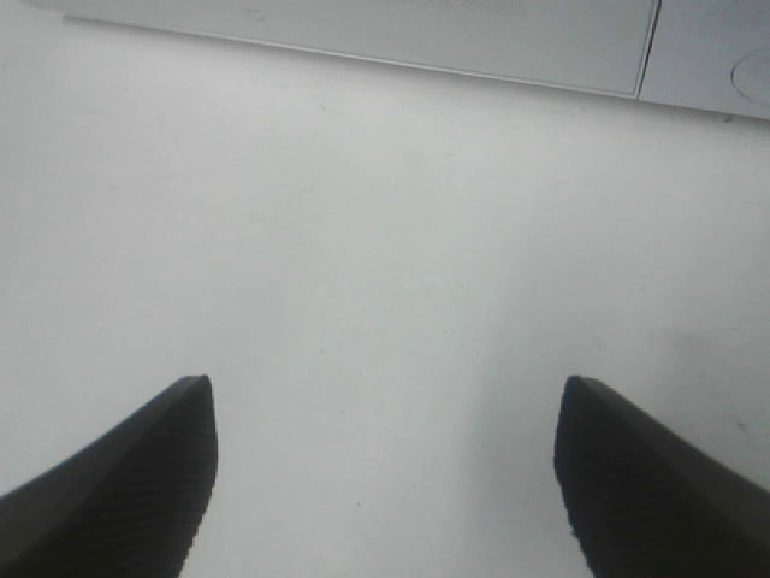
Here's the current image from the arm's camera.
gripper to the microwave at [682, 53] move?? left right up down fwd back
In mm, please.
Answer:
right 106 millimetres, up 66 millimetres, forward 120 millimetres
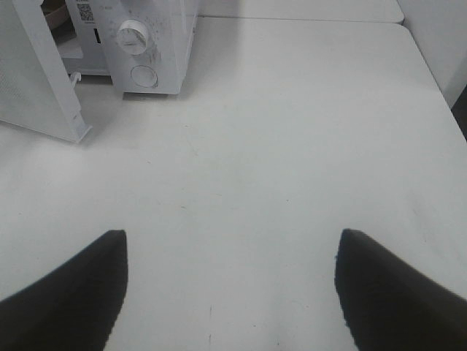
gripper to the microwave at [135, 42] move?? left right up down fwd back
In mm, please.
Answer:
left 109 millimetres, up 50 millimetres, forward 361 millimetres
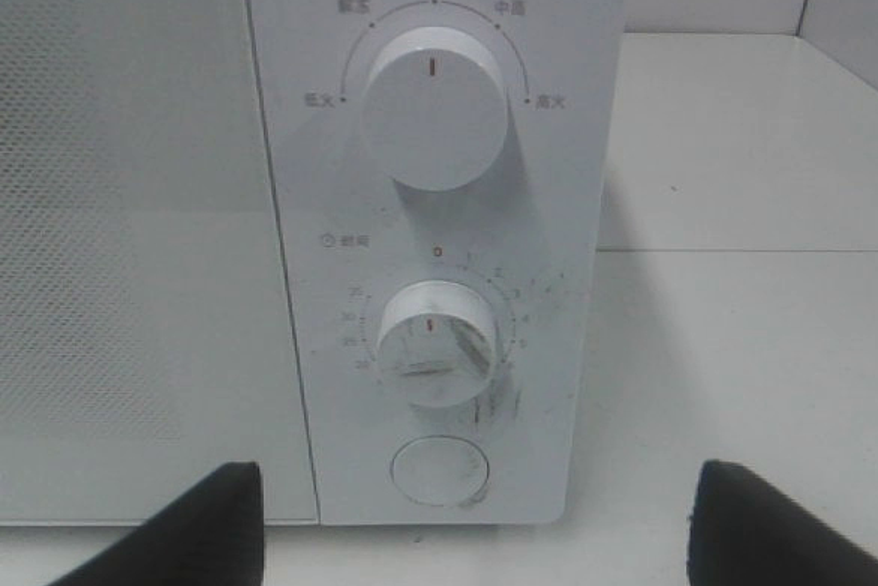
gripper to the microwave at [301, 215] move?? left right up down fwd back
In mm, please.
Answer:
left 49 millimetres, up 24 millimetres, forward 113 millimetres
